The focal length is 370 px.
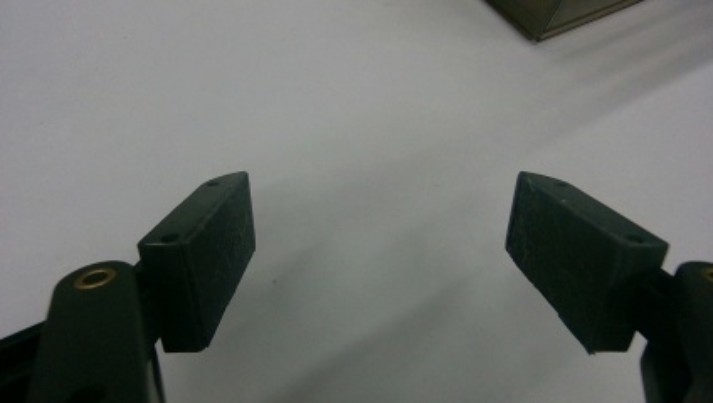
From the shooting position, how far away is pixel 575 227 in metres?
0.07

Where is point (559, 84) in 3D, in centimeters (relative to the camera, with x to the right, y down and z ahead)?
(9.1, -5.2, 16.2)

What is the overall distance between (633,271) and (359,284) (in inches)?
2.70

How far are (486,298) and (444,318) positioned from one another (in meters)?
0.01

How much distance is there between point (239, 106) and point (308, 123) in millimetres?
28

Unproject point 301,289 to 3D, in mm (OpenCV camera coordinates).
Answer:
(-16, 27, 109)

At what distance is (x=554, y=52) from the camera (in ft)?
0.56

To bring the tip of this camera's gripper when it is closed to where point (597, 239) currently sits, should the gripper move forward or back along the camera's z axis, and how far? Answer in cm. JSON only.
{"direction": "back", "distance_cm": 4.3}

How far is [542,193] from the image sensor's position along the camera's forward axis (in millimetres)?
85

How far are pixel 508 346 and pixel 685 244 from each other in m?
0.08

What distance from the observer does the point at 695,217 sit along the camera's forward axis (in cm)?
13.3

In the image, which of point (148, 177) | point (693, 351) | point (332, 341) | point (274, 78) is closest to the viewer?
point (693, 351)

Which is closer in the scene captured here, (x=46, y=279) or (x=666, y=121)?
(x=46, y=279)

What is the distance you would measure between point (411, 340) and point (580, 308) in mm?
47

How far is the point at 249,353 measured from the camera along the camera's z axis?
10.0cm

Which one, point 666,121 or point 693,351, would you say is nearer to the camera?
point 693,351

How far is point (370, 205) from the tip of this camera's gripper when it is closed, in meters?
0.01

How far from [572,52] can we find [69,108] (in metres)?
0.22

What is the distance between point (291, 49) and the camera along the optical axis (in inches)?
6.26

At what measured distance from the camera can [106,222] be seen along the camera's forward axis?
11.4 centimetres

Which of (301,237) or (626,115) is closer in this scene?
(301,237)

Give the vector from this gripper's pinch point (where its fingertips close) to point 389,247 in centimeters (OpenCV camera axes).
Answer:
(0.0, 0.9, 0.6)

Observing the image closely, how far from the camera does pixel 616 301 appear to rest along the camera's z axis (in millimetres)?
68

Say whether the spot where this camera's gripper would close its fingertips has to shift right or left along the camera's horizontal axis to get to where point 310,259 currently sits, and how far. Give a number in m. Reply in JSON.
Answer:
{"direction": "left", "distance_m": 0.025}

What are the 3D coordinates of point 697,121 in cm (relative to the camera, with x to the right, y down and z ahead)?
(14.9, -3.4, 15.7)

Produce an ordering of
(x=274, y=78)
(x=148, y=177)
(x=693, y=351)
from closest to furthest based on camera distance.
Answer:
(x=693, y=351) → (x=148, y=177) → (x=274, y=78)

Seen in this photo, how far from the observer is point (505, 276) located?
11.7 cm
